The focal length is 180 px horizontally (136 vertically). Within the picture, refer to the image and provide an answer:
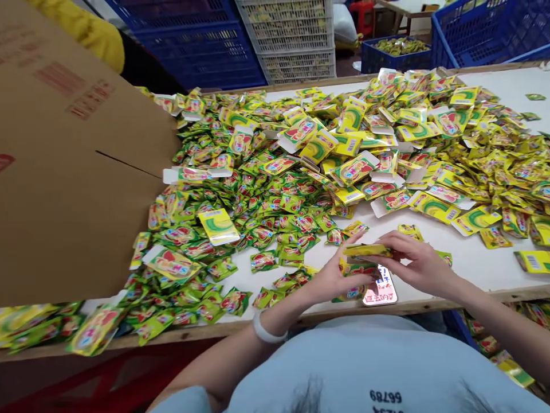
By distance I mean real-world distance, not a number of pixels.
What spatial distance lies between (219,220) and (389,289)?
43.2 centimetres

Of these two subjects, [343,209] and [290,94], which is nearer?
[343,209]

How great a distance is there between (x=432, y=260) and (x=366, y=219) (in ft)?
0.826

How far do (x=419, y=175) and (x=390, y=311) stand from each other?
389mm

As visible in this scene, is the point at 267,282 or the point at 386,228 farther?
the point at 267,282

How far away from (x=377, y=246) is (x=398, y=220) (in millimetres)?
242

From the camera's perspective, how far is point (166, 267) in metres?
0.474

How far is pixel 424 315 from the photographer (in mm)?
354

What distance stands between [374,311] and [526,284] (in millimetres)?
337

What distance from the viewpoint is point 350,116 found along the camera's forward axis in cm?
42.6

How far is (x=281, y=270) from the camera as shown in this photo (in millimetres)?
431

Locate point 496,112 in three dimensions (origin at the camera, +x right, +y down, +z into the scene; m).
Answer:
(0.729, -0.427, 0.410)

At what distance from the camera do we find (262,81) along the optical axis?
150.1cm

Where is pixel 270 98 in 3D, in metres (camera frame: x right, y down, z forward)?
(-0.012, -0.626, 0.844)

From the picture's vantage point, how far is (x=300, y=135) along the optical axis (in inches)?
17.84

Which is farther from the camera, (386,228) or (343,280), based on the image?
(386,228)

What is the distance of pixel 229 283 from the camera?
0.464 metres

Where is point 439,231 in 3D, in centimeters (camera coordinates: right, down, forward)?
(38.1, 8.0, 33.8)

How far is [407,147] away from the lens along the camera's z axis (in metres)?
0.387

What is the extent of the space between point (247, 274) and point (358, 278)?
297 millimetres

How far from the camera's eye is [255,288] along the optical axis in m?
0.433
